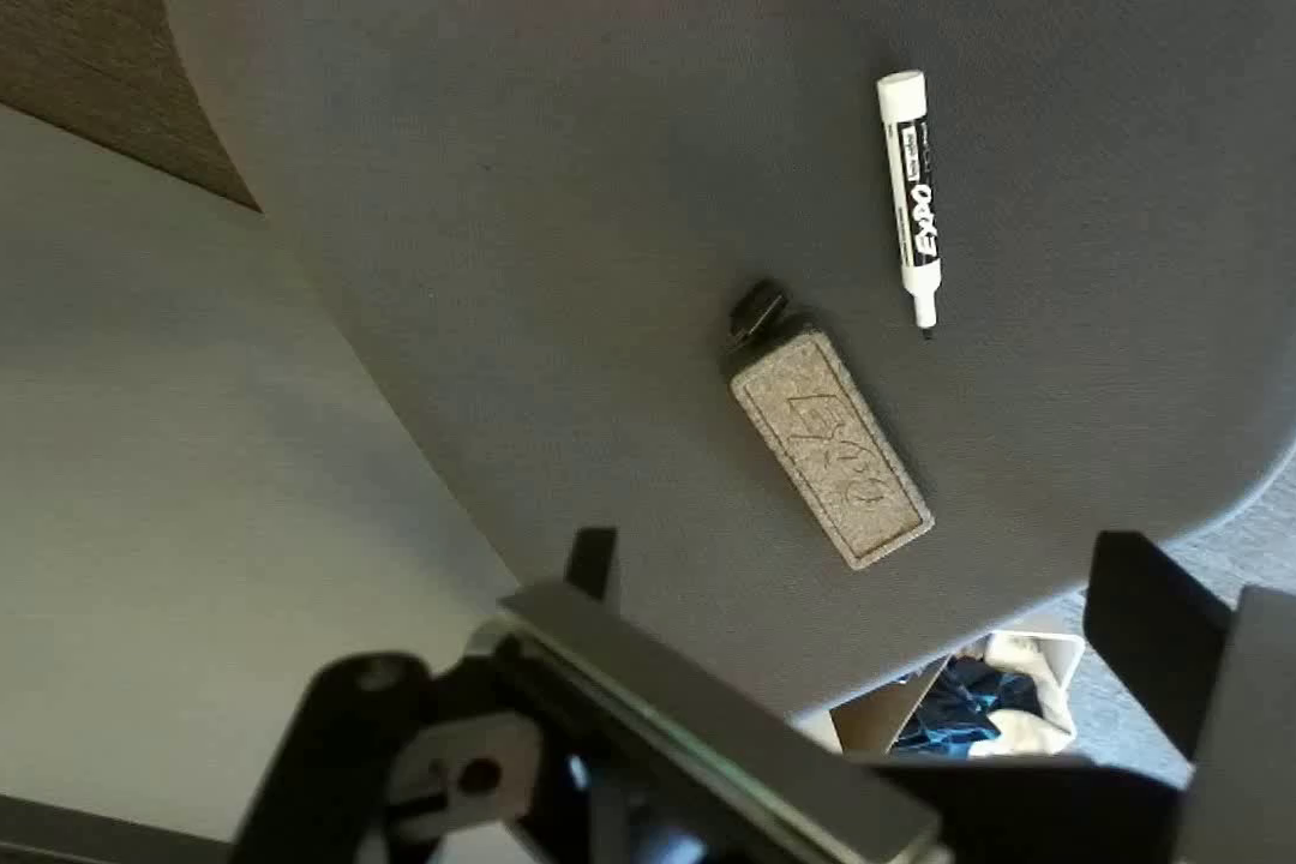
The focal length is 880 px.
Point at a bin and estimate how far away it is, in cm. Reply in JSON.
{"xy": [1067, 658], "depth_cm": 118.4}
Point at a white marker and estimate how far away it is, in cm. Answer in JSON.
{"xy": [911, 198], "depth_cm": 37.5}
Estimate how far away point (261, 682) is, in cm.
50.8
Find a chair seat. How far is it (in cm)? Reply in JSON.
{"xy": [592, 180], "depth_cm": 37.6}
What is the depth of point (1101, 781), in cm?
9.0
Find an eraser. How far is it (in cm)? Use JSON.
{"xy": [835, 449], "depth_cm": 41.1}
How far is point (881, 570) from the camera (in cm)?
48.4
